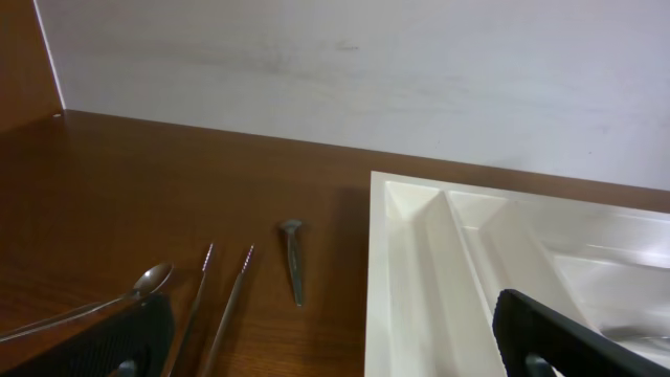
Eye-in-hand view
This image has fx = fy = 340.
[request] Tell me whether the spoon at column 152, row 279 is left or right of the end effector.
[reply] left
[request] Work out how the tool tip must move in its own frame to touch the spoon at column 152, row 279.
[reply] Left 166 millimeters, down 135 millimeters and forward 167 millimeters
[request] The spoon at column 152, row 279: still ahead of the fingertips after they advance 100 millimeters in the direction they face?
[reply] Yes
